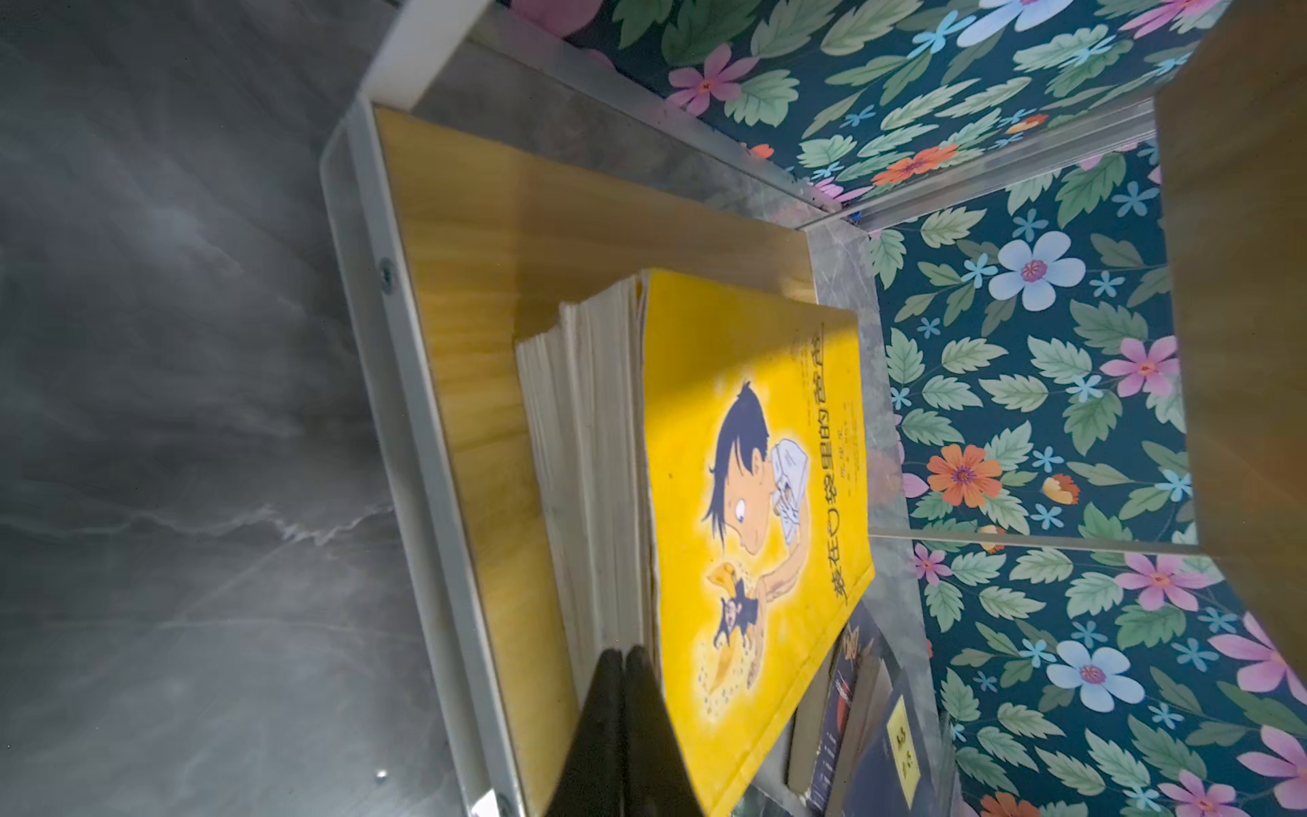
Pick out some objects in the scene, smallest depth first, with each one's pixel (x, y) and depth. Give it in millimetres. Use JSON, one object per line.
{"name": "yellow book", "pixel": [699, 445], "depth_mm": 124}
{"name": "dark blue book", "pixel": [892, 778], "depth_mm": 356}
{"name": "dark blue book", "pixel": [860, 632], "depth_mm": 389}

